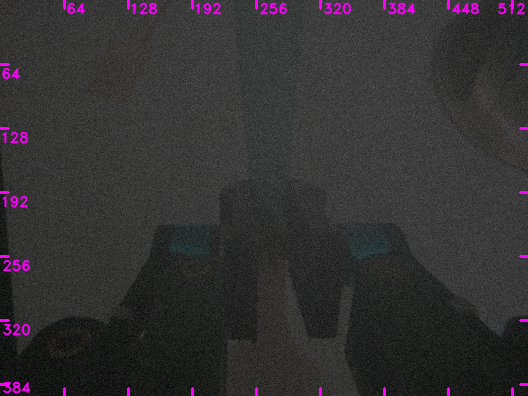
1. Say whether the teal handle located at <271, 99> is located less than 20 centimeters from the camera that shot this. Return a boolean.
true
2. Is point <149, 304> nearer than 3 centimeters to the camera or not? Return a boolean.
false
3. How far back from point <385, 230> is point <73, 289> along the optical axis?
Point <73, 289> is farther by 13.2 centimeters.
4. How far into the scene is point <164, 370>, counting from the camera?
Its depth is about 4.6 centimeters.
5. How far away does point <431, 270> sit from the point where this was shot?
Estimated at 21.6 centimeters.
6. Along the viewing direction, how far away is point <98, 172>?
Looks like 24.0 centimeters.
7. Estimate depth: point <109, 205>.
Around 23.2 centimeters.
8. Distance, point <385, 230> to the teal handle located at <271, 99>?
Looks like 4.0 centimeters.
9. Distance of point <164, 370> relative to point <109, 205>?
Around 20.8 centimeters.
